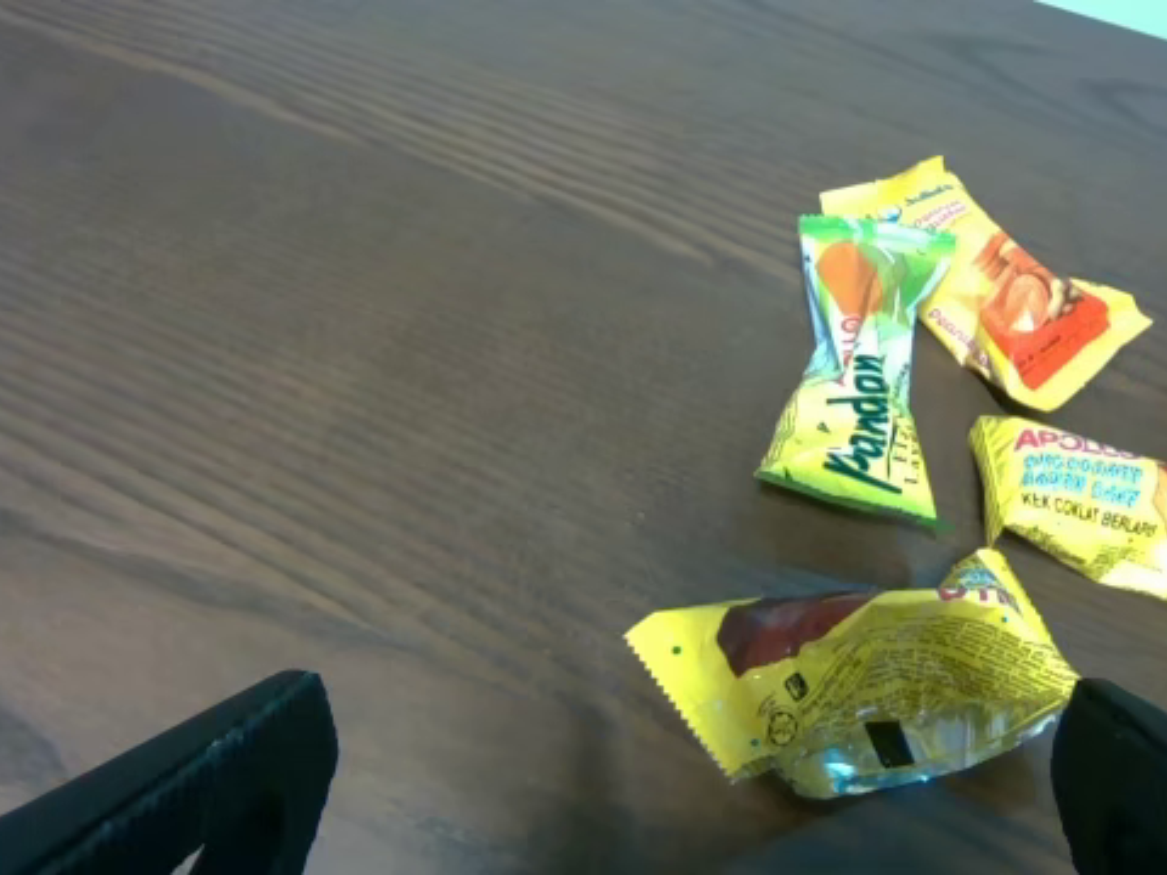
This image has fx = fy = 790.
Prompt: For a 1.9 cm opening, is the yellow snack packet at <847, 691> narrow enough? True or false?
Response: false

